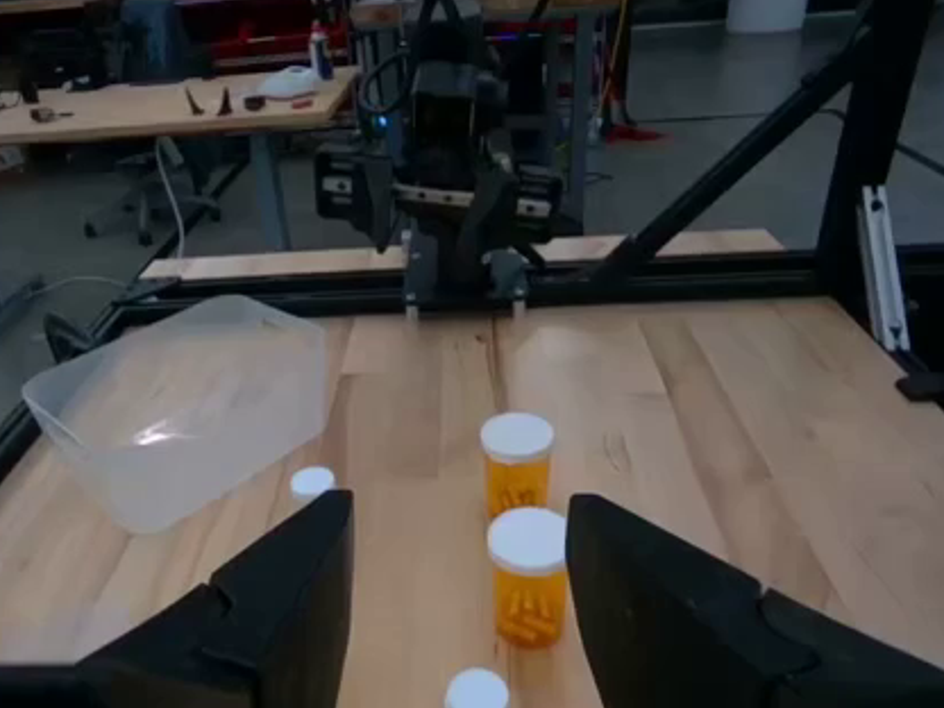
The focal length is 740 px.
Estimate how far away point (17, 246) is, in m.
3.312
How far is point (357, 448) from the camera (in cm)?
56.8
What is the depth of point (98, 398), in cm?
57.0
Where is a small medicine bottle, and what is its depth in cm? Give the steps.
Location: (529, 527)
Opposite edges: (527, 509), (527, 647)
Apparent span = 647 - 509 = 138 px
Physical span ~ 7.7 cm
Depth = focal length * physical span / apparent span = 740 * 7.7 / 138 = 41.3 cm
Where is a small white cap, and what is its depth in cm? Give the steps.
Location: (475, 690)
Opposite edges: (445, 696), (509, 696)
Apparent span = 509 - 445 = 64 px
Physical span ~ 2.7 cm
Depth = focal length * physical span / apparent span = 740 * 2.7 / 64 = 31.2 cm
